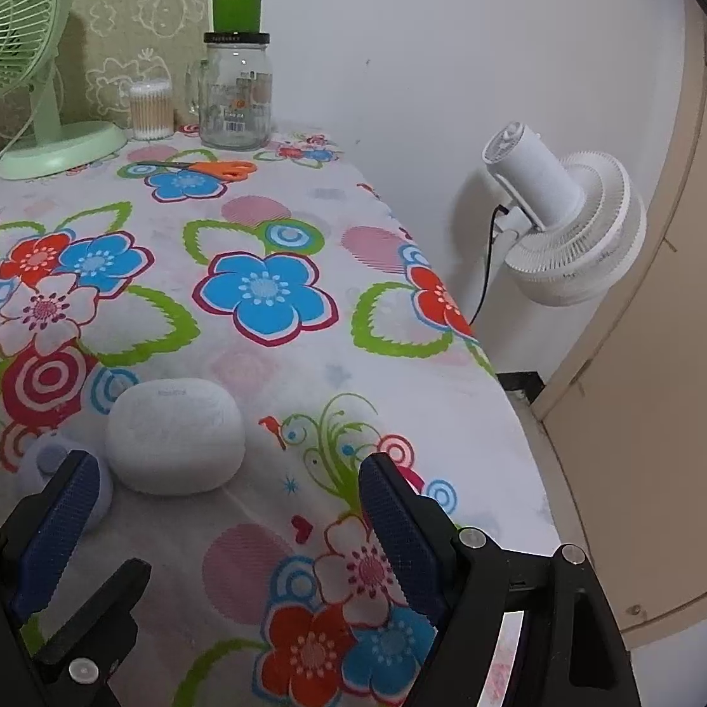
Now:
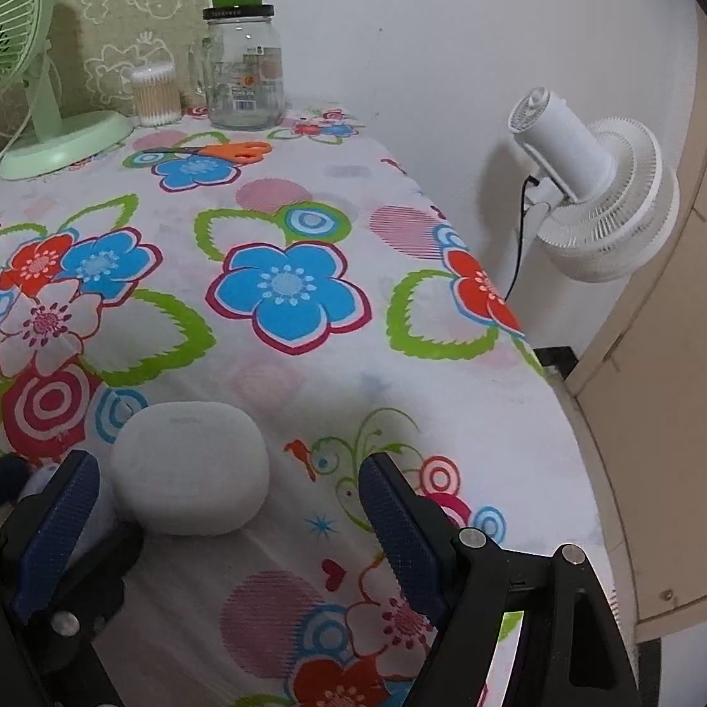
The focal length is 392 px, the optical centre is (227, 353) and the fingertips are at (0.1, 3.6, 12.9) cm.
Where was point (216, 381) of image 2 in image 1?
[199, 364]
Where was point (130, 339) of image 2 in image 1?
[123, 327]
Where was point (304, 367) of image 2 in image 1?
[277, 356]
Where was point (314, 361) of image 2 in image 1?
[286, 352]
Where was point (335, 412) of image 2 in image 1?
[304, 394]
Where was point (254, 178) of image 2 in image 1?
[239, 195]
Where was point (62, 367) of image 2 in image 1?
[60, 348]
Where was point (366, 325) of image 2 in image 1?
[333, 326]
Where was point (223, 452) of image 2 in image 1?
[206, 423]
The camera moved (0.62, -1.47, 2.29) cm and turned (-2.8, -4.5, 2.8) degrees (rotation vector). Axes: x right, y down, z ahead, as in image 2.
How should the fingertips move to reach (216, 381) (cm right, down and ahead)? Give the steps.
Match in image 1: (199, 364)
Lens distortion: small
Corrected for the turn = (199, 364) rotated by (2.8, 4.5, -2.8) degrees = (230, 345)
Disparity in y = 345 − 381 = -36 px
Pixels from centre = 345 − 353 = -8 px
Depth = (focal length × move down − pixels from centre × move ahead) ÷ disparity = (392 × (-1.47) − (-8) × 2.29) ÷ (-36) = (-576.24 − (-18.32)) ÷ (-36) = -557.92 ÷ (-36) = 15.5 cm
Right of the camera = (x − centre x) × depth ÷ focal length = (216 − 227) × 15.5 ÷ 392 = -0.4 cm
Down from the camera = (y − centre y) × depth ÷ focal length = (381 − 353) × 15.5 ÷ 392 = 1.1 cm
From the fingertips = (right, down, depth) − fingertips = (-0.4, 1.1, 15.5) − (0.1, 3.6, 12.9) = (-0.5, -2.5, 2.6) cm
If I closed now, would that point be between the fingertips? no
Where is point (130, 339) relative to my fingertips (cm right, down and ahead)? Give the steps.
Match in image 1: (123, 327)
Lens distortion: small
Corrected for the turn = (123, 327) rotated by (2.8, 4.5, -2.8) degrees = (153, 313)
Disparity in y = 313 − 339 = -26 px
Pixels from centre = 313 − 353 = -40 px
Depth = (focal length × move down − pixels from centre × move ahead) ÷ disparity = (392 × (-1.47) − (-40) × 2.29) ÷ (-26) = (-576.24 − (-91.6)) ÷ (-26) = -484.64 ÷ (-26) = 18.6 cm
Right of the camera = (x − centre x) × depth ÷ focal length = (130 − 227) × 18.6 ÷ 392 = -4.6 cm
Down from the camera = (y − centre y) × depth ÷ focal length = (339 − 353) × 18.6 ÷ 392 = -0.7 cm
From the fingertips = (right, down, depth) − fingertips = (-4.6, -0.7, 18.6) − (0.1, 3.6, 12.9) = (-4.7, -4.3, 5.7) cm
If I closed now, would that point be between the fingertips? no
